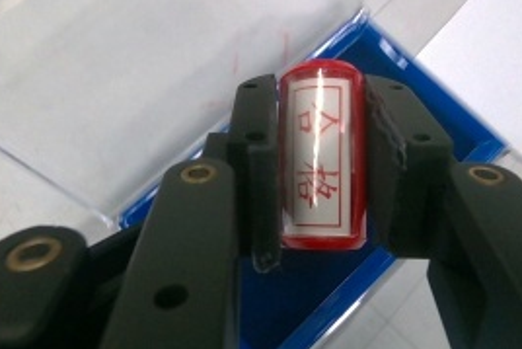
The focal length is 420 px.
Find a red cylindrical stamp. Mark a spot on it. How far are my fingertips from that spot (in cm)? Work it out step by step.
Where the fingertips would meet: pixel (309, 133), depth: about 10.8 cm
Red cylindrical stamp: pixel (322, 84), depth: about 10.7 cm
Forward = object depth - fingertip depth = 10.7 - 10.8 = -0.1 cm
Right of the fingertips: about 0.3 cm
Down from the fingertips: about -1.2 cm
Distance = sqrt(forward^2 + right^2 + down^2) = sqrt((-0.1)^2 + 0.3^2 + (-1.2)^2) = 1.2 cm
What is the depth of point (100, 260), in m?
0.073
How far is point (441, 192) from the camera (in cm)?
8.3
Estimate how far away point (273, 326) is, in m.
0.151
